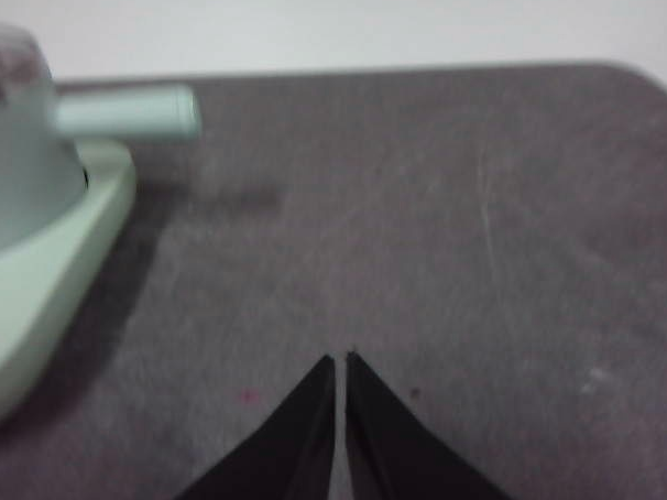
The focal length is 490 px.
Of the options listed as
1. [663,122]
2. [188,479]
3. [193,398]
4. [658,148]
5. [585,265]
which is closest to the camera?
[188,479]

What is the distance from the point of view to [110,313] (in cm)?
31.9

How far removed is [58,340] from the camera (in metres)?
0.270

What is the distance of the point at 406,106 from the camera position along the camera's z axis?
1.908 ft

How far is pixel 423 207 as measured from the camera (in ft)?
1.345

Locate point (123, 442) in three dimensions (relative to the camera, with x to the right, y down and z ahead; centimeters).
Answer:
(-10.3, 9.5, 24.7)

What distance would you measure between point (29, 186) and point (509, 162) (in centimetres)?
38.7

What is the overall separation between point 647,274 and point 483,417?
177mm

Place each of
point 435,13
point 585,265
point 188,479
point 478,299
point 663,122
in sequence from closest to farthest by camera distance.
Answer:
1. point 188,479
2. point 478,299
3. point 585,265
4. point 663,122
5. point 435,13

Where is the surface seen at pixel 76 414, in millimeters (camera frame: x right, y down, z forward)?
(-133, 85, 259)

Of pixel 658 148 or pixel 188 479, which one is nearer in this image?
pixel 188 479

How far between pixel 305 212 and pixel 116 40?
438mm

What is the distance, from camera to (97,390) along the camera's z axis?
0.891 feet

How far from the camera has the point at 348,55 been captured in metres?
0.676

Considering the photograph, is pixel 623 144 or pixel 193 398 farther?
pixel 623 144

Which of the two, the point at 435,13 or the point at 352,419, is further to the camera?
the point at 435,13

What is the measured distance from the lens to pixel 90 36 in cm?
65.5

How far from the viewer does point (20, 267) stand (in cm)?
27.1

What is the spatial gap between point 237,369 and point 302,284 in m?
0.079

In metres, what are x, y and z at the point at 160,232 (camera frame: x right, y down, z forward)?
(-0.135, -0.013, 0.388)

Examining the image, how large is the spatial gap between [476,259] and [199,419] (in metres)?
0.213

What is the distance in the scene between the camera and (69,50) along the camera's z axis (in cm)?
66.4

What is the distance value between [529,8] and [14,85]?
2.018 ft
